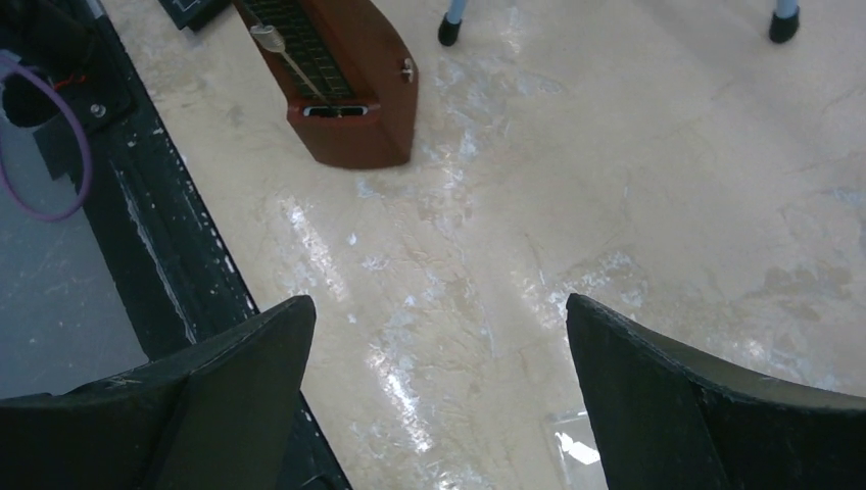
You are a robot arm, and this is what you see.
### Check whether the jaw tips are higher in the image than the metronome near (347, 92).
no

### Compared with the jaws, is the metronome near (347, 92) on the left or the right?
left

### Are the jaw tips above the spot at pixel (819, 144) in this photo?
no

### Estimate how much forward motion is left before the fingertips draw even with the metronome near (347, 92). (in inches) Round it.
9

